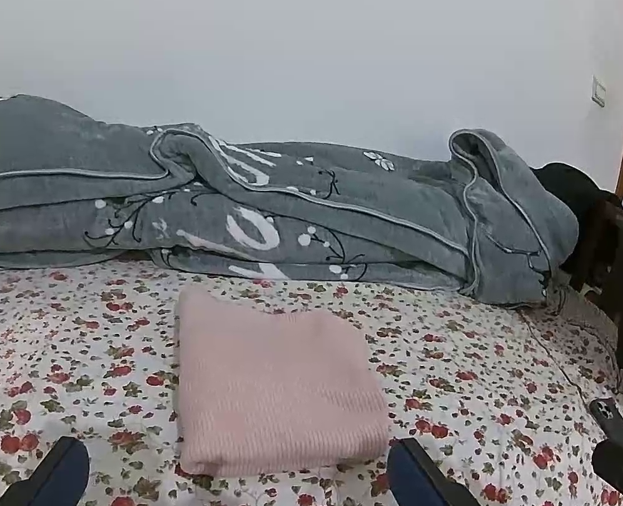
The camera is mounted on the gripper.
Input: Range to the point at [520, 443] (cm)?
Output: Depth: 36.6 centimeters.
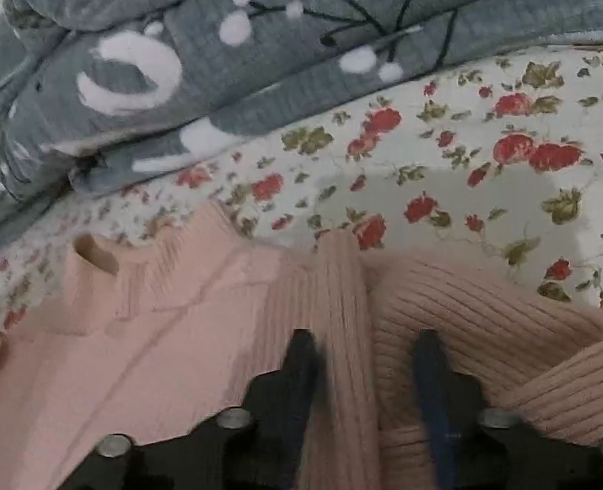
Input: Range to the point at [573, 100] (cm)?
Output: Depth: 15.6 centimeters.
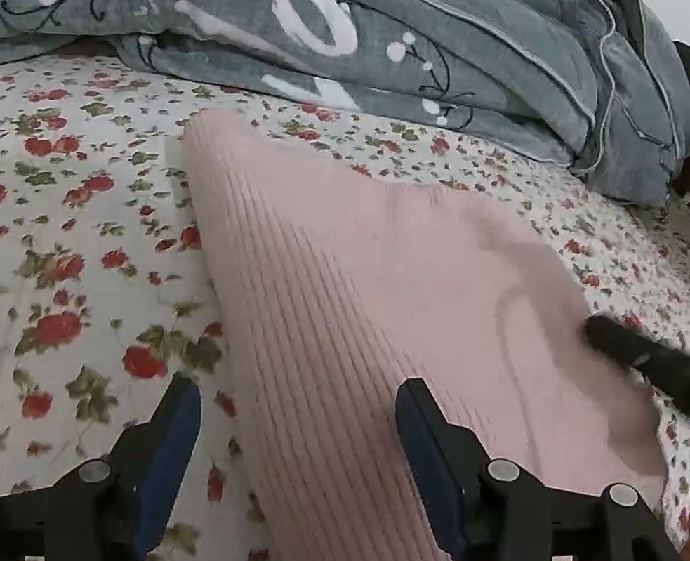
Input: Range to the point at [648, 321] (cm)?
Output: Depth: 37.4 centimeters.
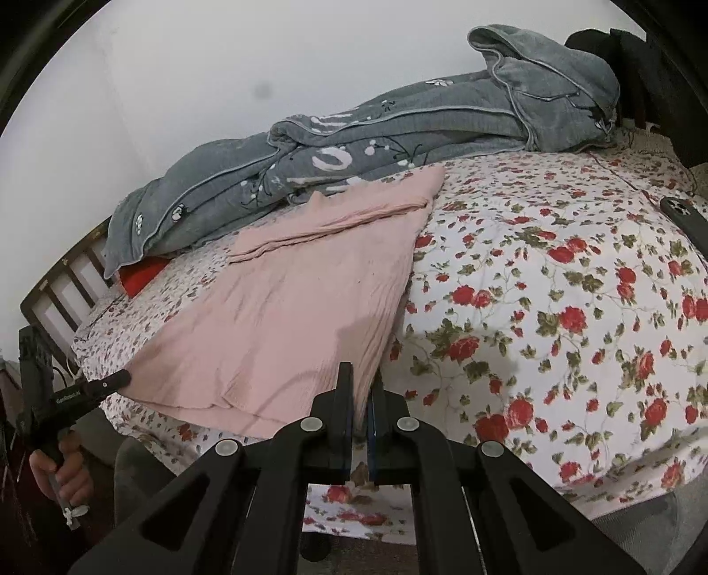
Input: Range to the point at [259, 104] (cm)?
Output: Depth: 78.8 centimeters.
